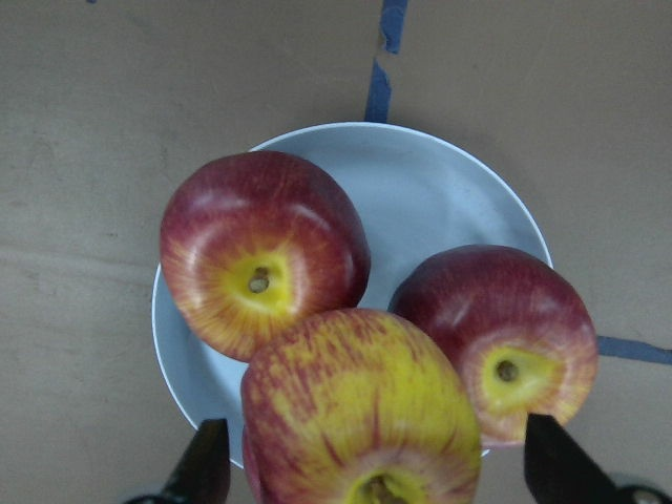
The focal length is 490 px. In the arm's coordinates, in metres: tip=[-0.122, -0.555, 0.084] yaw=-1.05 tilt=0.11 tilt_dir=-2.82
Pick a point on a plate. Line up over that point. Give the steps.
Plate: pixel (442, 189)
Going straight down, the gripper lands at: (366, 336)
Error right in the image ≈ 0.034 m
Error up in the image ≈ 0.074 m
Image right, in the arm's axes = (cos(yaw), sin(yaw)) = (cos(-1.05), sin(-1.05)) = (0.498, -0.867)
Image up, in the arm's axes = (-sin(yaw), cos(yaw)) = (0.867, 0.498)
Move = error right * image right + error up * image up = 0.034 * (0.498, -0.867) + 0.074 * (0.867, 0.498) = (0.081, 0.007) m
New position = tip + move = (-0.122, -0.555) + (0.081, 0.007) = (-0.041, -0.548) m
Distance to move = sqrt(0.081^2 + 0.007^2) = 0.081 m
Lined up before moving (within 0.02 m)? 0.081 >= 0.02, so no
